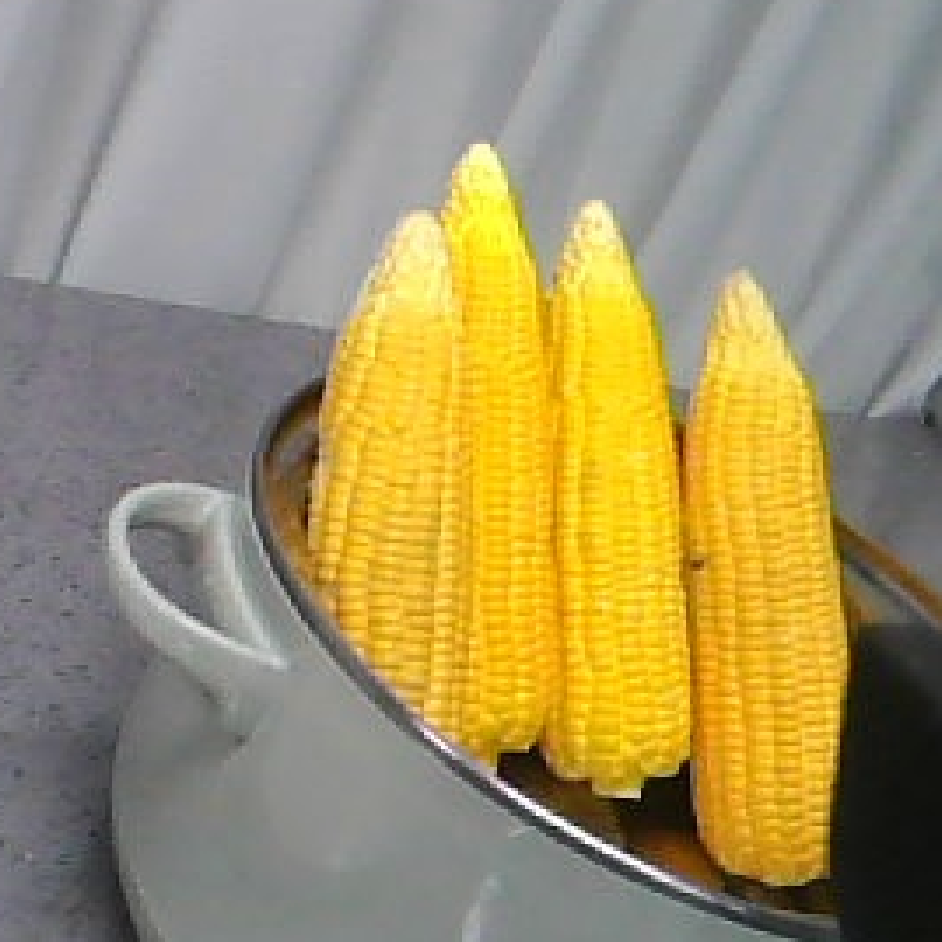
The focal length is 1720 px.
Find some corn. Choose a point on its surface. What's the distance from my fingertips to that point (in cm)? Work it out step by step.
Where the fingertips would meet: pixel (359, 756), depth ≈ 12.0 cm
Corn: pixel (758, 485), depth ≈ 51.4 cm
Ahead = object depth − fingertip depth = 51.4 − 12.0 = 39.4 cm
Right of the fingertips ≈ 12.0 cm
Down from the fingertips ≈ 1.7 cm
Total distance = √(ahead² + right² + down²) = √(39.4² + 12.0² + 1.7²) = 41.2 cm
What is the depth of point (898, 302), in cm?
102.8
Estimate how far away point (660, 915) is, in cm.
36.6
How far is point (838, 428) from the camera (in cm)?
103.3
